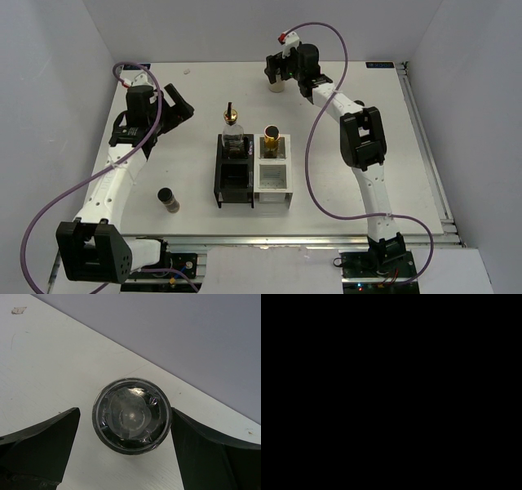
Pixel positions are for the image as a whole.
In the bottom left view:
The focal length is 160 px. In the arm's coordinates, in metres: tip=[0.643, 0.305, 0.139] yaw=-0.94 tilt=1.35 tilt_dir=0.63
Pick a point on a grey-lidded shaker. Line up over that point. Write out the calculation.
Grey-lidded shaker: pixel (130, 417)
Going straight down, the gripper lands at: (123, 412)
Error right in the image ≈ 0.006 m
Error up in the image ≈ -0.012 m
Image right, in the arm's axes = (cos(yaw), sin(yaw)) = (cos(-0.94), sin(-0.94)) = (0.590, -0.808)
Image up, in the arm's axes = (-sin(yaw), cos(yaw)) = (0.808, 0.590)
Move = error right × image right + error up × image up = 0.006 × (0.590, -0.808) + (-0.012) × (0.808, 0.590) = (-0.006, -0.012) m
New position = tip + move = (0.643, 0.305) + (-0.006, -0.012) = (0.637, 0.293) m
Length of the move = √((-0.006)² + (-0.012)²) = 0.013 m
Lined up to begin with (within 0.02 m)? 0.013 < 0.02, so yes
